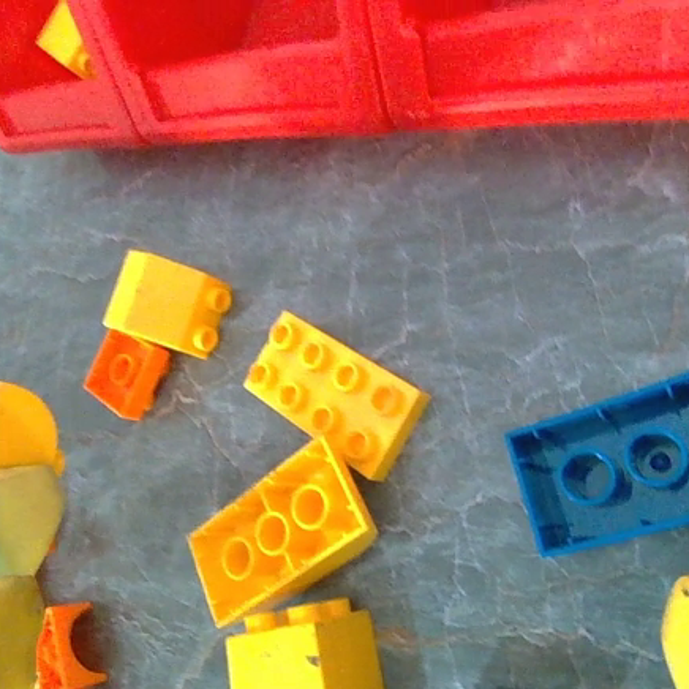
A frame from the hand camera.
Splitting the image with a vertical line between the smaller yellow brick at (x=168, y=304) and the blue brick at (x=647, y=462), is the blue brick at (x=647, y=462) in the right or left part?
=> right
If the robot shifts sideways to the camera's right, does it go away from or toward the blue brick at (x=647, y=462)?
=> toward
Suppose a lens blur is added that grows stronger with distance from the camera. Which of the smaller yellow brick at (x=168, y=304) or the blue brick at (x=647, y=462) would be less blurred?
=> the blue brick
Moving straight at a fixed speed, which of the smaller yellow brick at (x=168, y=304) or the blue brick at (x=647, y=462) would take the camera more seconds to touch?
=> the smaller yellow brick
